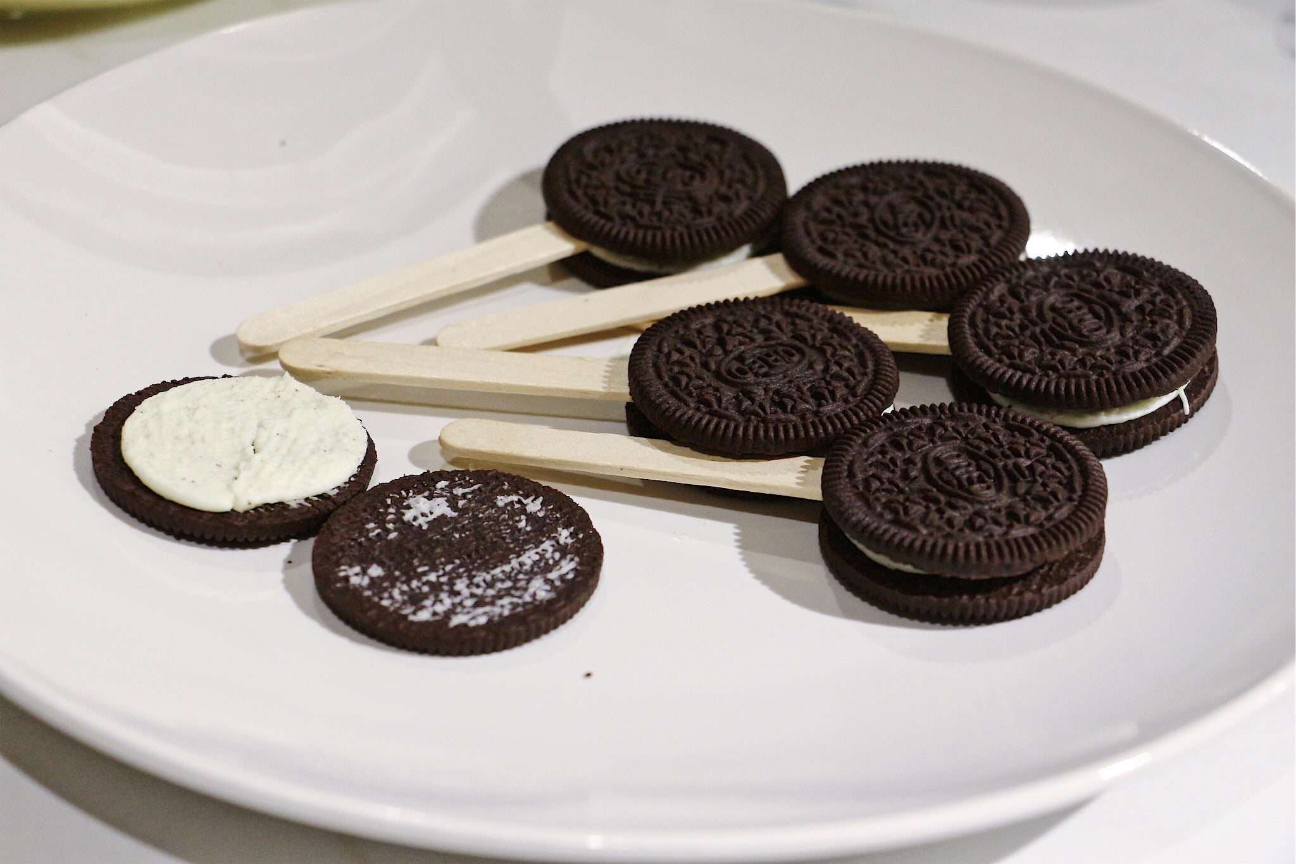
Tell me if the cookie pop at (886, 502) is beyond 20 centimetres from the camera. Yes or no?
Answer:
yes
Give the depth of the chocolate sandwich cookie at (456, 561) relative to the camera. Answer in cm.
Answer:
30.1
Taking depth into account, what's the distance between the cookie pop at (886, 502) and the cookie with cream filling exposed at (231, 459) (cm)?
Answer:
10.4
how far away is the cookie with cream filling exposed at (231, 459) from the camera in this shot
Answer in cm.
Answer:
31.3
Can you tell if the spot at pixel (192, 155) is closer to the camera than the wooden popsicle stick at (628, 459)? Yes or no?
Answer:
no
